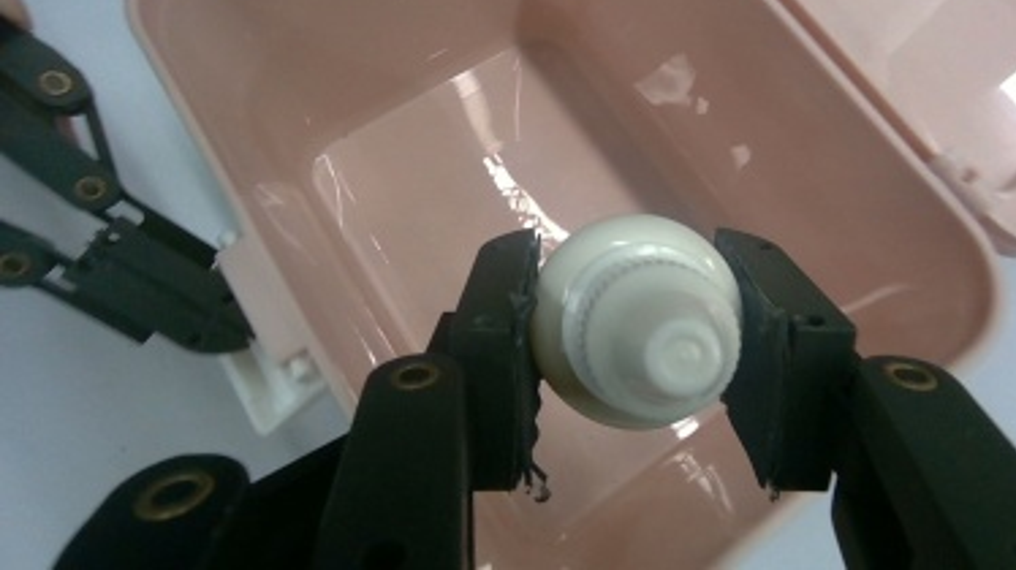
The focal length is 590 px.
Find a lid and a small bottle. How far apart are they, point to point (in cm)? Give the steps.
Lid: at (976, 17), depth ≈ 22.7 cm
Small bottle: at (637, 291), depth ≈ 7.7 cm
Difference in the image plane ≈ 17.5 cm
Depth difference = 22.7 − 7.7 = 15.0 cm
Distance = √(difference in the image plane² + depth difference²) = √(17.5² + 15.0²) = 23.0 cm
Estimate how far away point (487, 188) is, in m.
0.282
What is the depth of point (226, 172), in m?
0.148
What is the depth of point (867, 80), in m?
0.174
